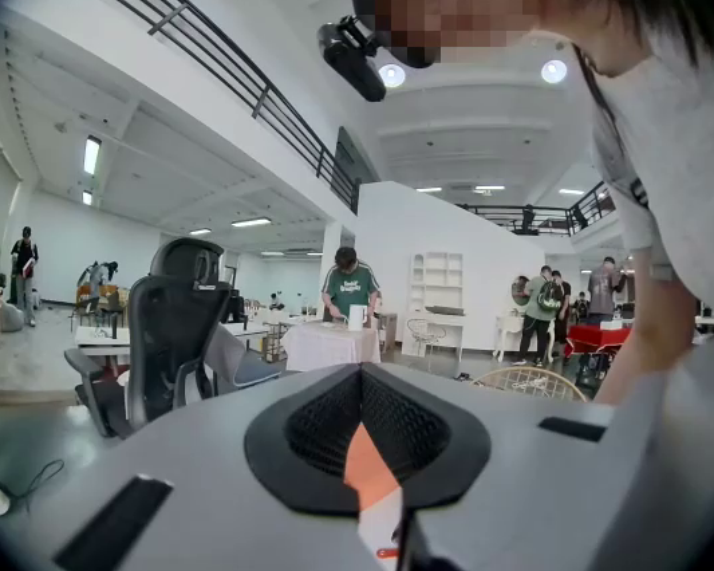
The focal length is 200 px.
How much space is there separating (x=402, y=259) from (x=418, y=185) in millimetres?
4046

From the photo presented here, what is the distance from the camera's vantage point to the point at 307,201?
2.870m

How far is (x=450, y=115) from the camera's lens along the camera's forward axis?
12.066 ft

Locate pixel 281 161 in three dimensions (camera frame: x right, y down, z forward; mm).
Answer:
(-933, -1516, 2153)

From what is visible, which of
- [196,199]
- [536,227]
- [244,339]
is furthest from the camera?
[536,227]

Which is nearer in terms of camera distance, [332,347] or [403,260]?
[332,347]

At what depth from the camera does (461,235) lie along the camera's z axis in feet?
11.498

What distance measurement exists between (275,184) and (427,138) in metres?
4.449

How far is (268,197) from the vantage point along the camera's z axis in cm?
313.8

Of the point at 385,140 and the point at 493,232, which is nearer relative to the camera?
the point at 493,232

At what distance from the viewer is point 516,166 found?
4.543 meters

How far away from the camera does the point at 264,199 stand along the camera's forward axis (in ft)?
10.497

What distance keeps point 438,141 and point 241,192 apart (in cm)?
503.4

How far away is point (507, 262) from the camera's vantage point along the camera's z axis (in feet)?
10.526

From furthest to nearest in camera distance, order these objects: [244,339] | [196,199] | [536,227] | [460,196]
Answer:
[460,196] → [536,227] → [196,199] → [244,339]

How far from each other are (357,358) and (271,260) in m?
5.491

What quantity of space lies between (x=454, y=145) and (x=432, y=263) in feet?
12.253

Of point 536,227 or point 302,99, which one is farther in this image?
point 536,227

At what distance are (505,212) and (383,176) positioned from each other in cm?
369.1

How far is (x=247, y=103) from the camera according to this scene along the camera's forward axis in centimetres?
162.7

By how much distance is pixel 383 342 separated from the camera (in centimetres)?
323.6

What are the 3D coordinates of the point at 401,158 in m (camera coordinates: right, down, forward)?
(1.342, -3.835, 5.392)

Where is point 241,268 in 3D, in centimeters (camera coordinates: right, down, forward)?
(-369.1, -50.0, 598.5)
